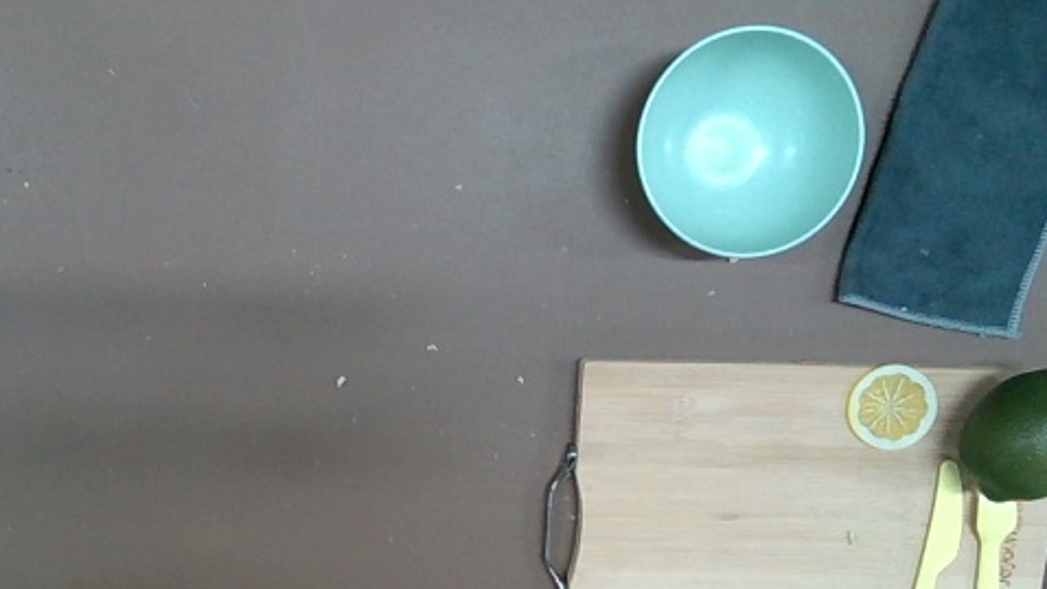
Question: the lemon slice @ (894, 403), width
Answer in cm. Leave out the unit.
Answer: 5.8

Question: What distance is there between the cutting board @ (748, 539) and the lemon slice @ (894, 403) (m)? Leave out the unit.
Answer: 0.133

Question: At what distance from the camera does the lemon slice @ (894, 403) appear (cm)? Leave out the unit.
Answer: 56.1

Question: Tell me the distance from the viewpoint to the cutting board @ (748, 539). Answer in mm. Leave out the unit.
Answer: 585

